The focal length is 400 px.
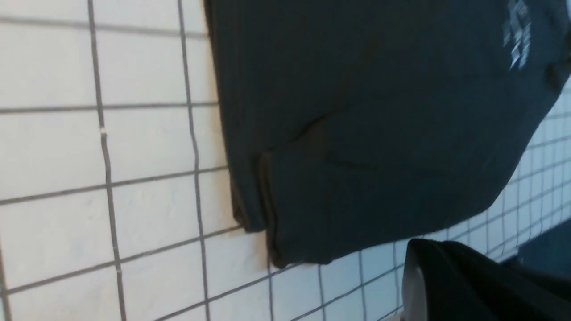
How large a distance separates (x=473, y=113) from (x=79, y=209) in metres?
0.40

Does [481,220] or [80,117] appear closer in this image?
[80,117]

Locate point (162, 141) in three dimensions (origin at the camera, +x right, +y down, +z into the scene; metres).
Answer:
(-0.067, -0.013, 0.217)

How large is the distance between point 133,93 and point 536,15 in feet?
1.83

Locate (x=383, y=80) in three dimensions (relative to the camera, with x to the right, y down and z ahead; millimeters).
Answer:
(82, -71, 340)

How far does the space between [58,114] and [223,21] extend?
0.345ft

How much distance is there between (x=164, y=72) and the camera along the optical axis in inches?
8.52

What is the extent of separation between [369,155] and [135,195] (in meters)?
0.19

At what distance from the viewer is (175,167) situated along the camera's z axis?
0.731 ft

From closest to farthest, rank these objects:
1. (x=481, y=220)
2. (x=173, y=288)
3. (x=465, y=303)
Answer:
(x=465, y=303), (x=173, y=288), (x=481, y=220)

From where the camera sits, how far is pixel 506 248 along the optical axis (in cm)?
52.2

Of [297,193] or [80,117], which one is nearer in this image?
[80,117]

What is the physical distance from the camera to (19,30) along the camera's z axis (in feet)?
0.57

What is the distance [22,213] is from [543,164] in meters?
0.63

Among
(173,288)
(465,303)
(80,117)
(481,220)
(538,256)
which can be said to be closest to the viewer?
(465,303)

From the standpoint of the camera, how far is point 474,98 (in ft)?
1.44

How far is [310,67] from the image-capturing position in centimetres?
28.6

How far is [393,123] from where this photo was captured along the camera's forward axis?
1.148ft

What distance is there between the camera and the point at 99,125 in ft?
0.65

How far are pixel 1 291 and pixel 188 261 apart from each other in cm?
8.9

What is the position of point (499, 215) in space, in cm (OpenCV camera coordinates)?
(26.3, 6.2, 50.1)

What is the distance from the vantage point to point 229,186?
0.24 meters

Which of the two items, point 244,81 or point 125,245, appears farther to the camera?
point 244,81
